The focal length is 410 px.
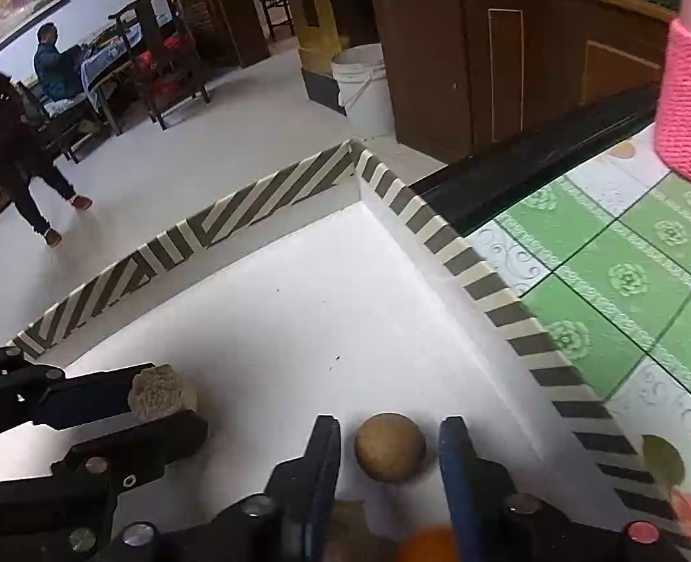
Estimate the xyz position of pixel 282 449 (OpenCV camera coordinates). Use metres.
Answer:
(-0.024, 0.060, 0.137)

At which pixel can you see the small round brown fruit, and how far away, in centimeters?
(391, 449), 11.3 centimeters

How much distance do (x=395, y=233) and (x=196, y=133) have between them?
100.30 inches

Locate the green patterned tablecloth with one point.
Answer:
[674,318]

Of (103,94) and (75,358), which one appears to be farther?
(103,94)

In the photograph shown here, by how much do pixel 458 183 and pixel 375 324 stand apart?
0.10 meters

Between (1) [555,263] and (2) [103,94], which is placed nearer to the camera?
(1) [555,263]

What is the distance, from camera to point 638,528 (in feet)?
0.18

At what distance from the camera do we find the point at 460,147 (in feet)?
4.53

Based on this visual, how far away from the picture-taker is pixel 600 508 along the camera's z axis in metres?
0.09

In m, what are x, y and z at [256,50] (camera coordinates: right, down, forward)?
(-0.838, -2.072, 3.188)

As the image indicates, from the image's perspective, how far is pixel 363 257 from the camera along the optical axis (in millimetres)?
181

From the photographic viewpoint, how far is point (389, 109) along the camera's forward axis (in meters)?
1.64

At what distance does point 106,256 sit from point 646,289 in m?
2.02

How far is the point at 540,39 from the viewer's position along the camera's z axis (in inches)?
38.03

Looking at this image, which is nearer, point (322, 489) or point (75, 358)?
point (322, 489)

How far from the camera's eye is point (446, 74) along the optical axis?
1199 mm

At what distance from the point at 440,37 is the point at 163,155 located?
1810mm

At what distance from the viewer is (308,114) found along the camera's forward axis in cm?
209.2
